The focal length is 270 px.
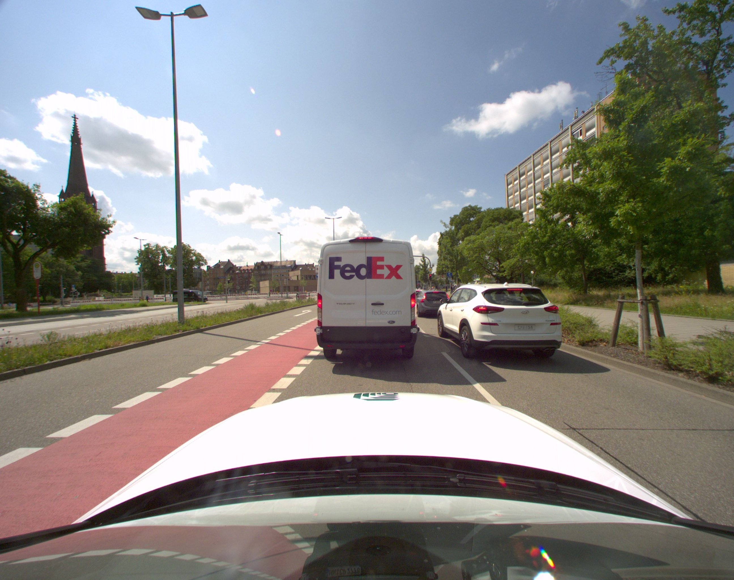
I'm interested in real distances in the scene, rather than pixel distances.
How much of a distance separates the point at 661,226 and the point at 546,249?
491 cm

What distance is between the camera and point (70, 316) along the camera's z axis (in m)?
18.6

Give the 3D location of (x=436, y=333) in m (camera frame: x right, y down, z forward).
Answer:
(2.17, 1.50, 9.25)

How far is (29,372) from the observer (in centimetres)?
517

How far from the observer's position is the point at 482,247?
108ft

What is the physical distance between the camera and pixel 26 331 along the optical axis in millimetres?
13349

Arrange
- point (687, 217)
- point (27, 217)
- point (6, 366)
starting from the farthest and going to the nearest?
point (27, 217) > point (687, 217) > point (6, 366)

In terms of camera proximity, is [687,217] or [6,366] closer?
[6,366]

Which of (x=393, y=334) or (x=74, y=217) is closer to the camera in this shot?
(x=393, y=334)

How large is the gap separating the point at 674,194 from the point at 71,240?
115 feet

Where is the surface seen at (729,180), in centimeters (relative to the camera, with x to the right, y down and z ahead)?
(683, -203, 525)

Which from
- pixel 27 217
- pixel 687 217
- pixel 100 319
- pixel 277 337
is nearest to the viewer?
pixel 277 337

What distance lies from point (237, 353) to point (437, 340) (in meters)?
5.38

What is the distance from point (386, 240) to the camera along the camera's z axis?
17.6ft

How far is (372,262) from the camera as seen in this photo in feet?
17.5

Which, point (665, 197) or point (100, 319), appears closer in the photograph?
point (665, 197)

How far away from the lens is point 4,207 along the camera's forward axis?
20.6 meters

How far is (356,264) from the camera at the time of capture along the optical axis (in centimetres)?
535

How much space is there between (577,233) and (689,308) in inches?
329

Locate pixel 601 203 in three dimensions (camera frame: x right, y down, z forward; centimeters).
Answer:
(485, -178, 581)

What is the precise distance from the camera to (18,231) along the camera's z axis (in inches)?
867

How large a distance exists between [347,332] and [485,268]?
30.2m

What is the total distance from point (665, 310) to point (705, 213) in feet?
17.3
